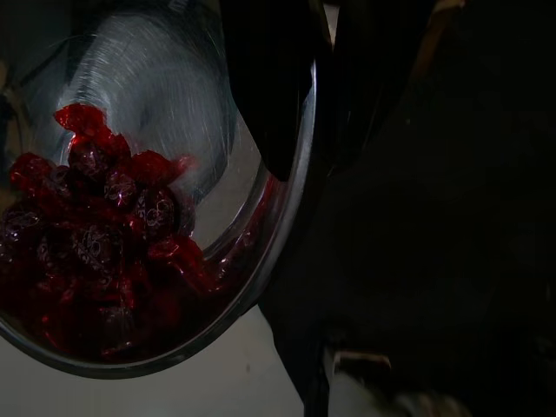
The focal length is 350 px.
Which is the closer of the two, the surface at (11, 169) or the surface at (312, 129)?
the surface at (312, 129)
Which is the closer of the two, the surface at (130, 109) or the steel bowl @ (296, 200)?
the steel bowl @ (296, 200)
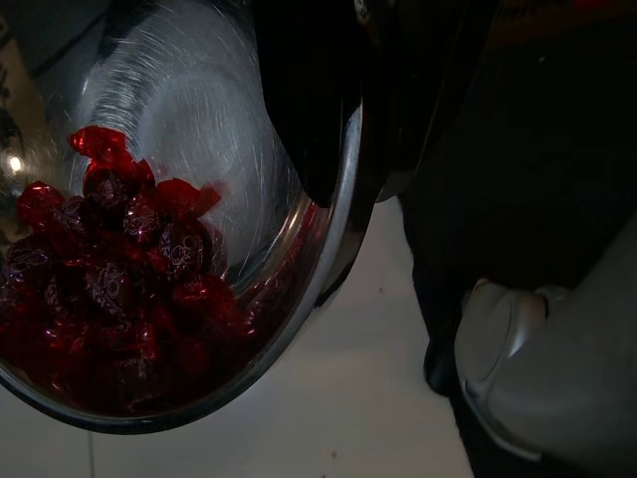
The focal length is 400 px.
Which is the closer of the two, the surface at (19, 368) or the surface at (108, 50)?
the surface at (19, 368)
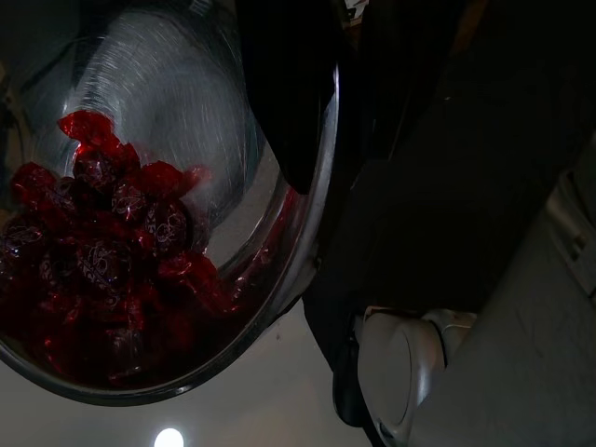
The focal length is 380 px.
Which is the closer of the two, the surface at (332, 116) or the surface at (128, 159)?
the surface at (332, 116)
